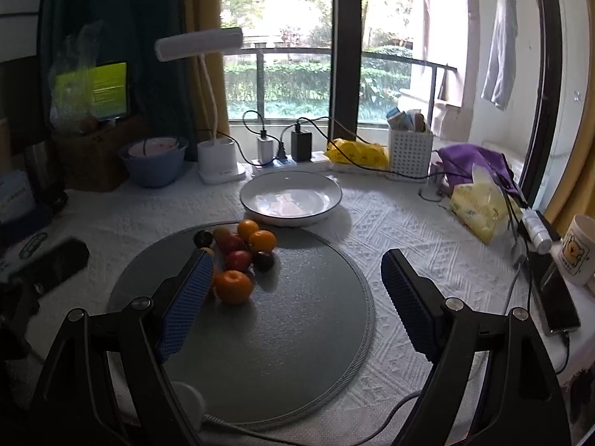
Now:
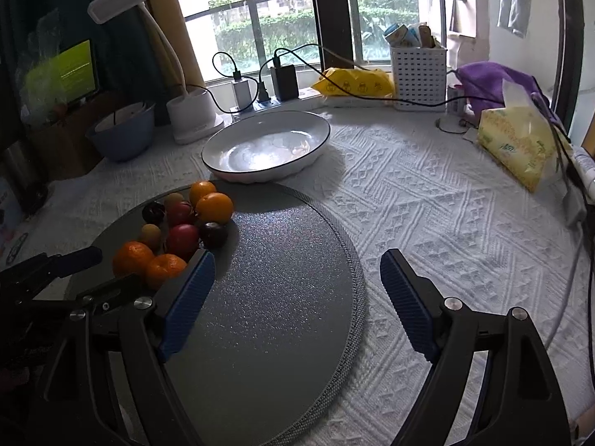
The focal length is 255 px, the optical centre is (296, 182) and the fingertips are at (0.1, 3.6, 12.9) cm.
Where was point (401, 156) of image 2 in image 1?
[392, 216]
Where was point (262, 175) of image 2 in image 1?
[292, 221]
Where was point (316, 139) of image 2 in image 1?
[331, 198]
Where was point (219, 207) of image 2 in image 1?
[268, 241]
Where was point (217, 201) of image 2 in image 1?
[266, 237]
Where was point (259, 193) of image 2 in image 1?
[290, 234]
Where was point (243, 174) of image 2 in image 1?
[278, 219]
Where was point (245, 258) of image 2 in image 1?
[287, 279]
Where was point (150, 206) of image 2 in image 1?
[202, 233]
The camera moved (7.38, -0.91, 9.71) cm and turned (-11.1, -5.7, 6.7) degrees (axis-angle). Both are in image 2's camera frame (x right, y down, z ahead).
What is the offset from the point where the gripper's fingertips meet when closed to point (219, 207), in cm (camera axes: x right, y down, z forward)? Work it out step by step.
Match in image 1: (268, 241)
Lens distortion: small
Without the rotation = (268, 241) rotated by (11.1, 5.7, -6.7) degrees = (298, 192)
Disparity in x = 298 - 219 = 79 px
Pixels from centre = 298 - 296 = 2 px
Depth = (focal length * move right - pixels from centre * move ahead) / disparity = (255 * 7.38 - 2 * 9.71) / 79 = (1881.9 - 19.42) / 79 = 1862.48 / 79 = 23.6 cm
Right of the camera ≈ -7.3 cm
Down from the camera ≈ 2.4 cm
From the fingertips = (right, down, depth) - fingertips = (-7.3, 2.4, 23.6) - (0.1, 3.6, 12.9) = (-7.4, -1.2, 10.7) cm
Between the fingers? no
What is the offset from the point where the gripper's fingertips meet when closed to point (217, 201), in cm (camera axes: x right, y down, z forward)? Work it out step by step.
Match in image 1: (266, 237)
Lens distortion: small
Without the rotation = (266, 237) rotated by (11.1, 5.7, -6.7) degrees = (295, 188)
Disparity in x = 295 - 217 = 78 px
Pixels from centre = 295 - 296 = -1 px
Depth = (focal length * move right - pixels from centre * move ahead) / disparity = (255 * 7.38 - (-1) * 9.71) / 78 = (1881.9 - (-9.71)) / 78 = 1891.61 / 78 = 24.3 cm
Right of the camera ≈ -7.9 cm
Down from the camera ≈ 1.9 cm
From the fingertips = (right, down, depth) - fingertips = (-7.9, 1.9, 24.3) - (0.1, 3.6, 12.9) = (-8.0, -1.7, 11.4) cm
Between the fingers? no
